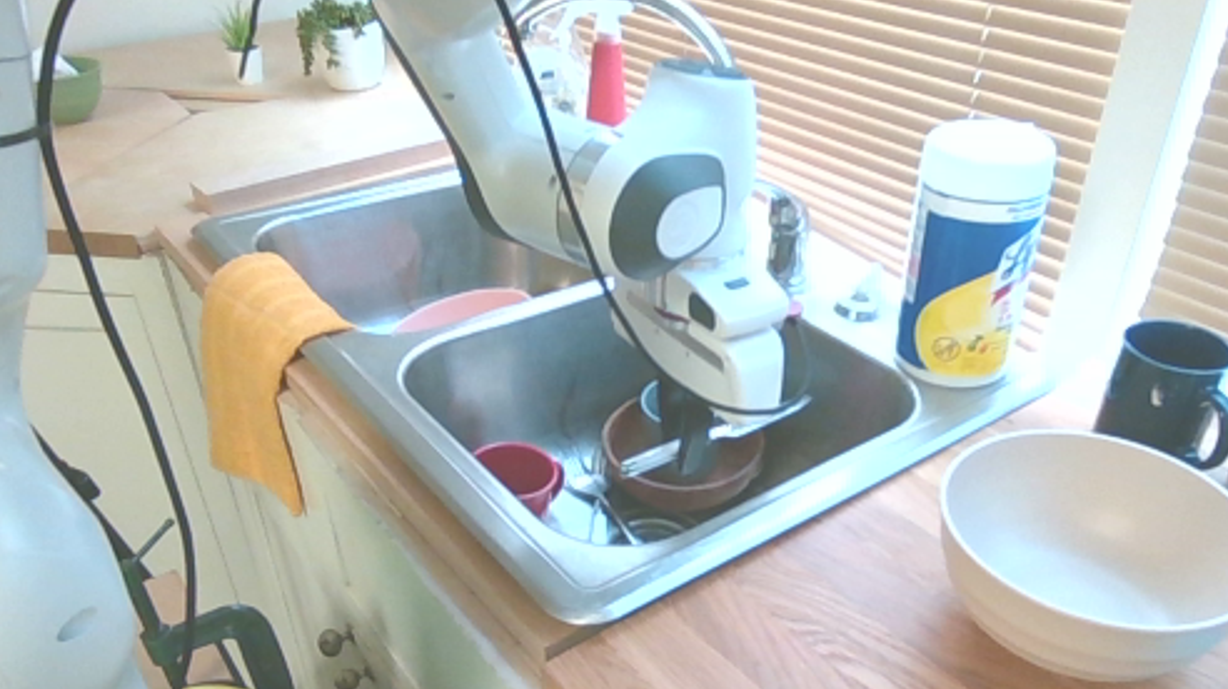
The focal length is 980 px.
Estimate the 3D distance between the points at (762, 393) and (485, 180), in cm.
25.6
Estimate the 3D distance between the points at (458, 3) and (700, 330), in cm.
32.8
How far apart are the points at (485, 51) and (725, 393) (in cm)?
29.9
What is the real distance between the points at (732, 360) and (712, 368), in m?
0.041
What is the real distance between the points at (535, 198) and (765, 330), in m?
0.200
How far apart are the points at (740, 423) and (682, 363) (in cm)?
8.0
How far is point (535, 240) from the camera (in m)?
0.686
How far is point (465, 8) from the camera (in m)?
0.472
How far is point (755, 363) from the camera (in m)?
0.734
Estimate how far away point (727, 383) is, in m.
0.752
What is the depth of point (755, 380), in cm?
74.0
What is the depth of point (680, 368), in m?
0.808
